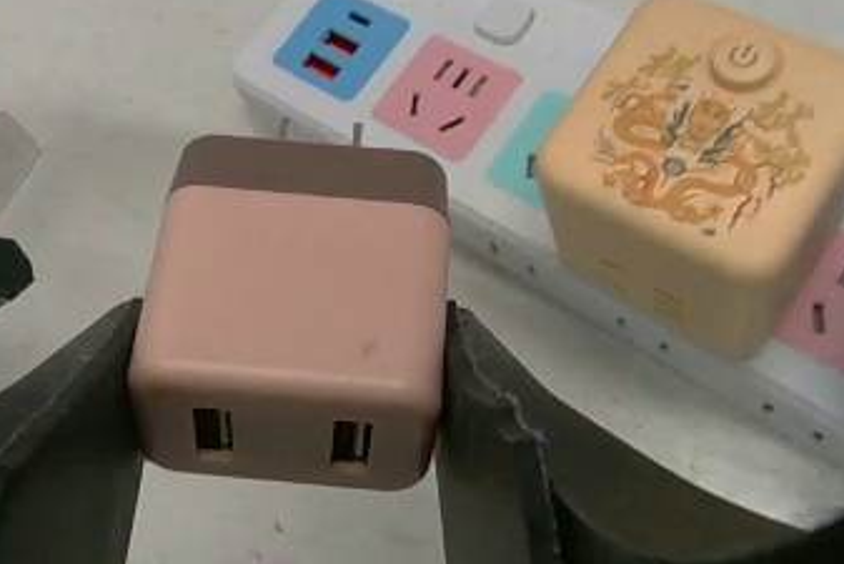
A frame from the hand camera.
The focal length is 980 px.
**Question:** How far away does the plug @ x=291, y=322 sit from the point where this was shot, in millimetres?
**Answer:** 126 millimeters.

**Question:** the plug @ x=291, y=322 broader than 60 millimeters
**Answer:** No.

